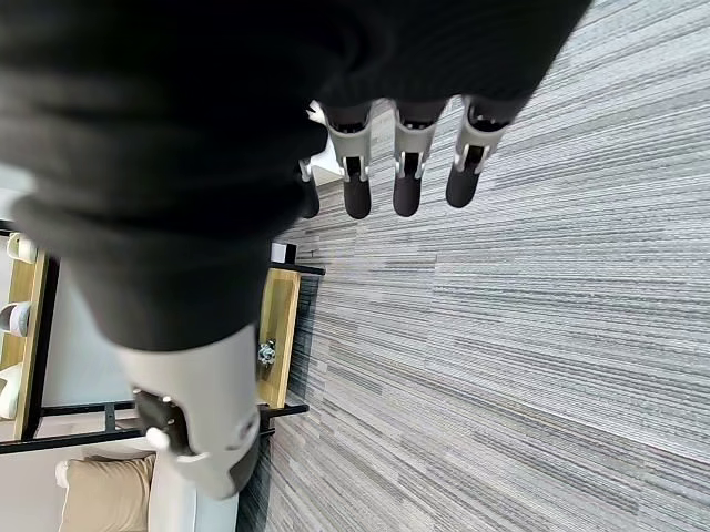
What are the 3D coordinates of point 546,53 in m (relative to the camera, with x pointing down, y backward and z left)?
(-0.042, -0.065, -0.038)

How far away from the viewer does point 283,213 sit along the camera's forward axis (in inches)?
2.42

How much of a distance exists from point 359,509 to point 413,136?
1173 mm

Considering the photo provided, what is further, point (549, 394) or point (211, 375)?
point (549, 394)

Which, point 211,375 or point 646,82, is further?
point 646,82

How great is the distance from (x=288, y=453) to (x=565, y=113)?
4.683 ft

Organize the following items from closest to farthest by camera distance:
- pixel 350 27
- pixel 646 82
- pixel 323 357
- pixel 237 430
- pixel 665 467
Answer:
1. pixel 350 27
2. pixel 237 430
3. pixel 665 467
4. pixel 646 82
5. pixel 323 357

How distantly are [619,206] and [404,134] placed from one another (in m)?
0.663

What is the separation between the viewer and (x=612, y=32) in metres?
0.641

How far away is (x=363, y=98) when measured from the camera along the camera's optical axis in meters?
0.073

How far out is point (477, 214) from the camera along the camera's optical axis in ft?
2.766

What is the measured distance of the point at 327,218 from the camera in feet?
4.633

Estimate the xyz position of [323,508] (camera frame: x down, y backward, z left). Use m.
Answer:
(0.763, -1.205, 0.057)

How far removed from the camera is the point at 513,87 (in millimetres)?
73

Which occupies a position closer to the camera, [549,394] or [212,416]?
[212,416]

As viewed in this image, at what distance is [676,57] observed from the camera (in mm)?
561

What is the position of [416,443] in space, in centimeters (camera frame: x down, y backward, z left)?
(41.1, -90.9, -19.6)

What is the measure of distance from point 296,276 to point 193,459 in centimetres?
129.6

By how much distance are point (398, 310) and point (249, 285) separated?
977 mm

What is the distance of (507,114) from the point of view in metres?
0.098

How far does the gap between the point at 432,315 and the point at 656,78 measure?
61.2 cm

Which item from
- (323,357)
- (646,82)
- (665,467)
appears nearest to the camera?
(665,467)

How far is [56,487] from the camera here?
1631 mm
